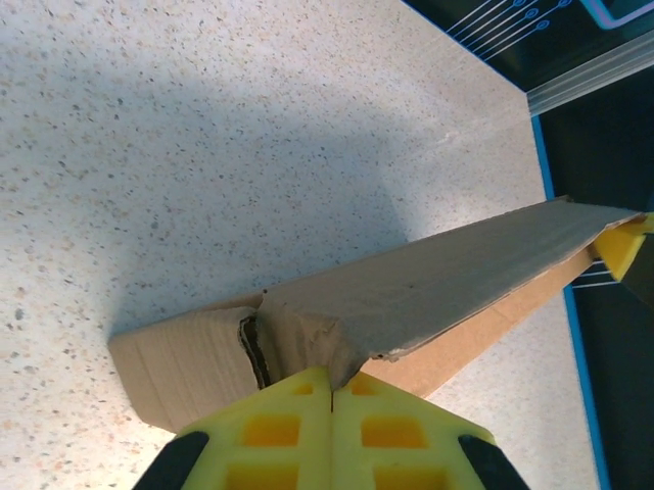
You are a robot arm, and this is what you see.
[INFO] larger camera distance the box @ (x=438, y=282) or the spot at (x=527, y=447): The spot at (x=527, y=447)
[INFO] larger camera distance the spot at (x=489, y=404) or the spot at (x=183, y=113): The spot at (x=489, y=404)
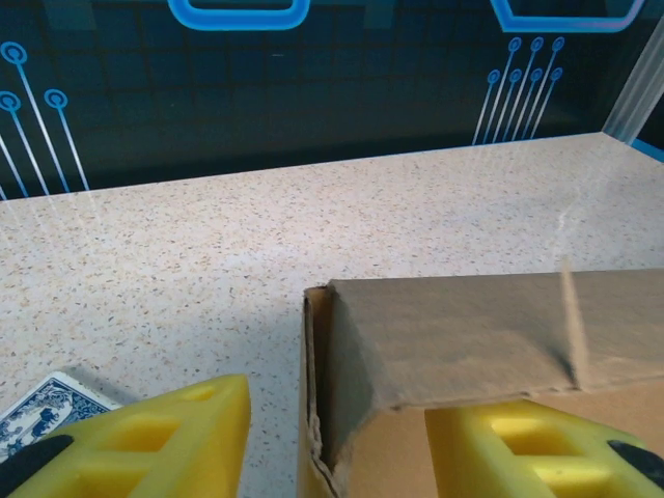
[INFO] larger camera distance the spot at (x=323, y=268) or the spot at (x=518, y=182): The spot at (x=518, y=182)
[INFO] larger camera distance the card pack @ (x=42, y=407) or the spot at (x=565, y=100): The spot at (x=565, y=100)
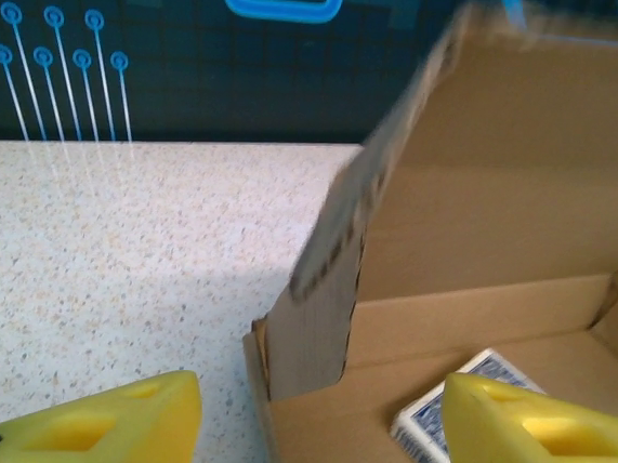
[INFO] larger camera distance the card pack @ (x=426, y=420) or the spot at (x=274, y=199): The spot at (x=274, y=199)
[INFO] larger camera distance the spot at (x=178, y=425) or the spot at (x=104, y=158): The spot at (x=104, y=158)
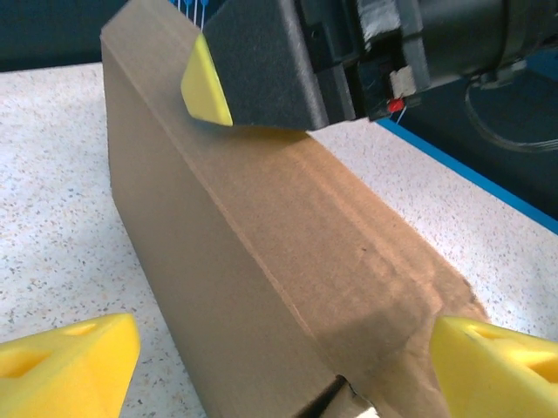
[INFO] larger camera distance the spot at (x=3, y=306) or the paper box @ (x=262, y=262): The spot at (x=3, y=306)
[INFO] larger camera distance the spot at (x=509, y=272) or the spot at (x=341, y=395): The spot at (x=509, y=272)
